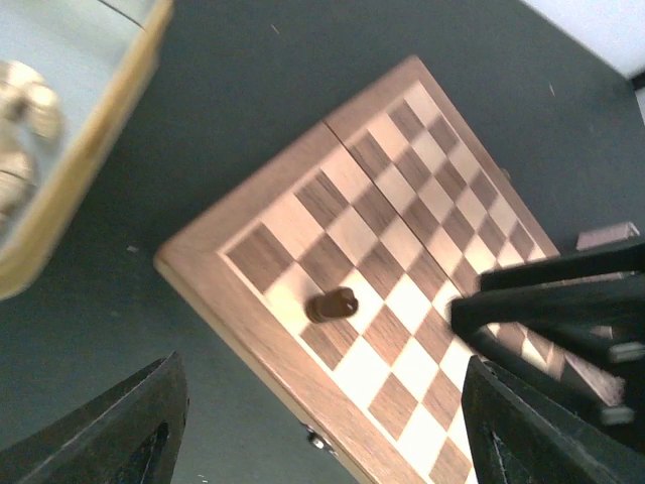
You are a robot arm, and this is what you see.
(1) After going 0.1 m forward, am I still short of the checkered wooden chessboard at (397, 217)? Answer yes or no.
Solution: yes
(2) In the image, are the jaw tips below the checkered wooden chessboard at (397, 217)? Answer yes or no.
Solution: yes
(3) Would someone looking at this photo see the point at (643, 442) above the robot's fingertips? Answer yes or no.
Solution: no
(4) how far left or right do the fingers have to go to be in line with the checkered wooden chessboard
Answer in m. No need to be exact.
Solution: 0.05 right
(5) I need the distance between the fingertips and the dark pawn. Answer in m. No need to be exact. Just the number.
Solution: 0.10
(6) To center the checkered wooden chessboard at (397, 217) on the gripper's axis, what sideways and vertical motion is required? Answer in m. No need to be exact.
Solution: 0.05 right, 0.03 down
